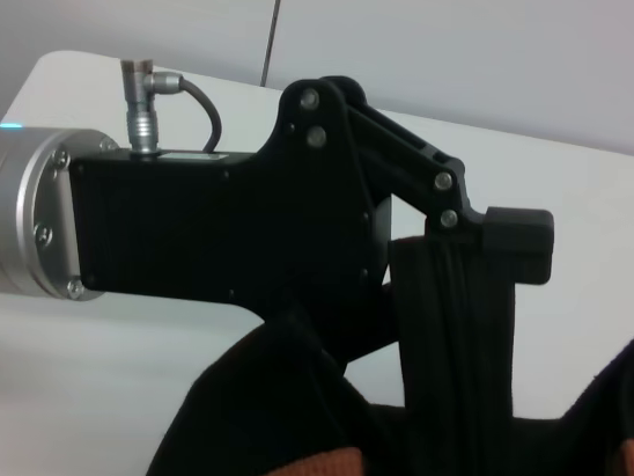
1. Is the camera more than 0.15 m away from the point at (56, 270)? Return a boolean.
True
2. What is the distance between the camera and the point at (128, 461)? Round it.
32 cm
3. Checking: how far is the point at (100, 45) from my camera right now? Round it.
60 cm
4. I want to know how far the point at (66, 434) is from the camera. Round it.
32 cm
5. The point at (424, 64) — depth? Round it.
61 cm
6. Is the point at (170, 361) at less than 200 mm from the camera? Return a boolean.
False
